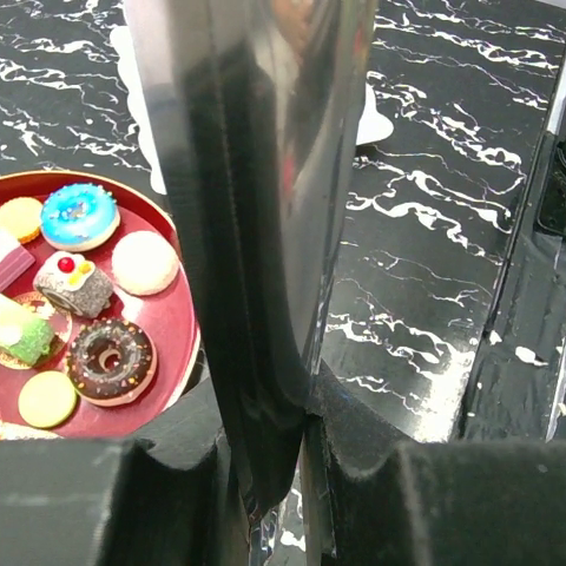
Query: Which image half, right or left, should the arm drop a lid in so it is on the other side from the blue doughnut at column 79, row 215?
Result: right
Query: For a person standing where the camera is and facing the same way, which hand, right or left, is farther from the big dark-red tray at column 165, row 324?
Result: right
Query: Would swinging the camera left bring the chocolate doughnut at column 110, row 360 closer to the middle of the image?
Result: yes
